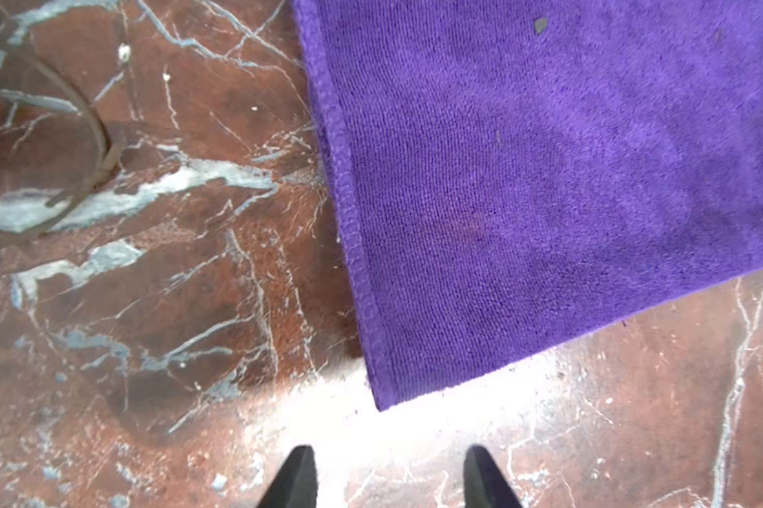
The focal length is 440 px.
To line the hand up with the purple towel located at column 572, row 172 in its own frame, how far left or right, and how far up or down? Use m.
right by 0.067 m / up by 0.033 m
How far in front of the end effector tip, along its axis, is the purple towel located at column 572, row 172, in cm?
8.6 cm
